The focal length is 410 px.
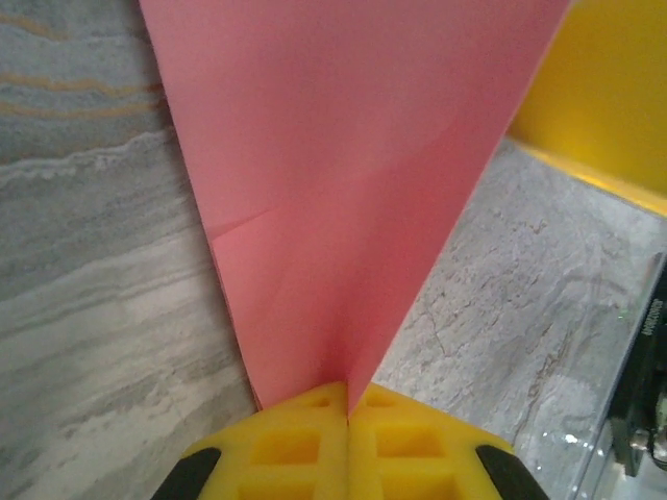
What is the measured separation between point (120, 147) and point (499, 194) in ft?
0.40

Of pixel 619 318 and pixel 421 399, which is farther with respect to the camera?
pixel 619 318

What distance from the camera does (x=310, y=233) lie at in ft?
0.26

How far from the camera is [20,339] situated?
55 mm

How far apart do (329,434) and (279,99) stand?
0.06 m

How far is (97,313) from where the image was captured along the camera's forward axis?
6.2 centimetres

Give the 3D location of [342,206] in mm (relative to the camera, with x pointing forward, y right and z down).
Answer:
(83, 1, -9)

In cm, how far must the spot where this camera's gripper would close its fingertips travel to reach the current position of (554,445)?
15.8

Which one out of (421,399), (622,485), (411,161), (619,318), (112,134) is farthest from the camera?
(622,485)

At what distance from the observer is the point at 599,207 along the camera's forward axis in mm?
222

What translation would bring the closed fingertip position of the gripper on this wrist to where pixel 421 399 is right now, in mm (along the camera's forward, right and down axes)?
(27, 23, 9)

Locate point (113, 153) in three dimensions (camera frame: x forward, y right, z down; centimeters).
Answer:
(6.2, -3.4, -1.5)

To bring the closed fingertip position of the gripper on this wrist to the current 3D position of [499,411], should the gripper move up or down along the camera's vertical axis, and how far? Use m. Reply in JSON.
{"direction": "down", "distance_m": 0.026}

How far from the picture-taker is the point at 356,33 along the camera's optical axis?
0.07m

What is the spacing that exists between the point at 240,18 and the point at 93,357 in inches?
2.32

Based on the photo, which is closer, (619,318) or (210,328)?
(210,328)

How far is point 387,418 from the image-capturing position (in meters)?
0.07

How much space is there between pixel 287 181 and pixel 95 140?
0.103 feet

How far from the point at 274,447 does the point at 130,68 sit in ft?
0.22

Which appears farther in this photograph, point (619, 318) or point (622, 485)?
point (622, 485)

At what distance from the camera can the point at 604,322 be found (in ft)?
0.80

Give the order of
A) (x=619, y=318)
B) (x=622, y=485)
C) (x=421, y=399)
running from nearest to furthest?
1. (x=421, y=399)
2. (x=619, y=318)
3. (x=622, y=485)

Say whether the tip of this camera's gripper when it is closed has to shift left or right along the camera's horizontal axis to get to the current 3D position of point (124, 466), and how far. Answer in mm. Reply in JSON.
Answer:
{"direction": "left", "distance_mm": 36}

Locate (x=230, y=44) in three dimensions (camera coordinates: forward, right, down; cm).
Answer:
(6.7, -1.8, -3.4)

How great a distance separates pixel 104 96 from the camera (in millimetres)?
61

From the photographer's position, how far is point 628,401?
0.870 ft
